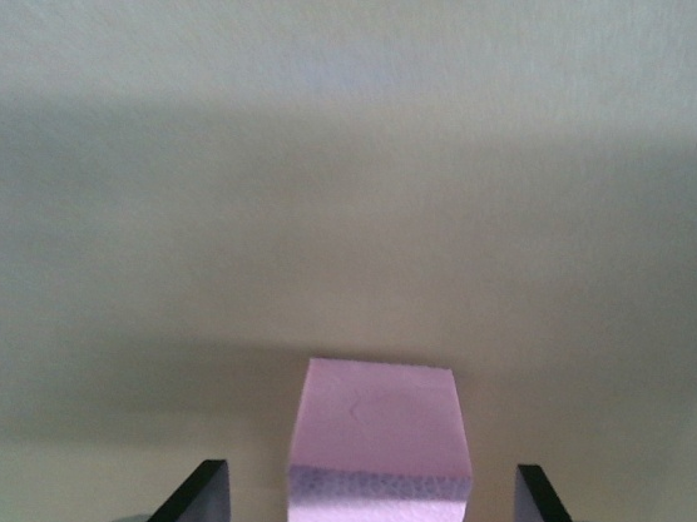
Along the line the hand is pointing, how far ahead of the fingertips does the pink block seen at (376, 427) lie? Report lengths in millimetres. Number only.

7

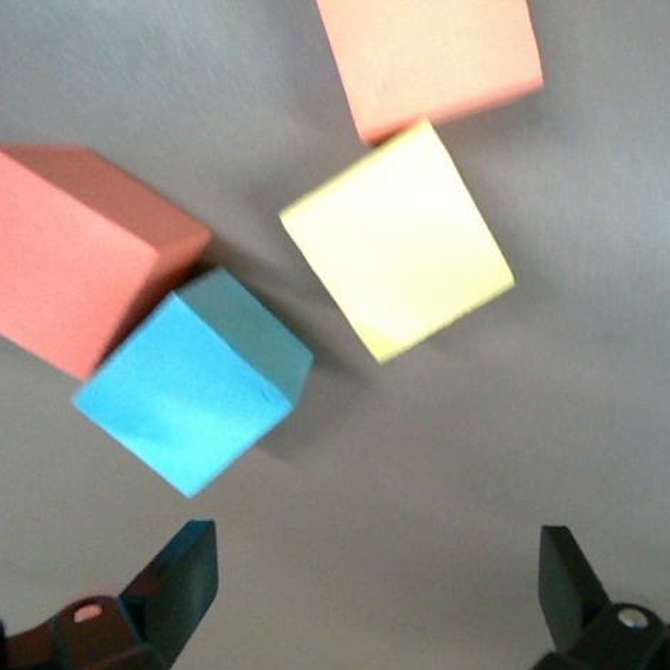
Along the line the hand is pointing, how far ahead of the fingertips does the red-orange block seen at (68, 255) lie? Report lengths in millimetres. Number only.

31

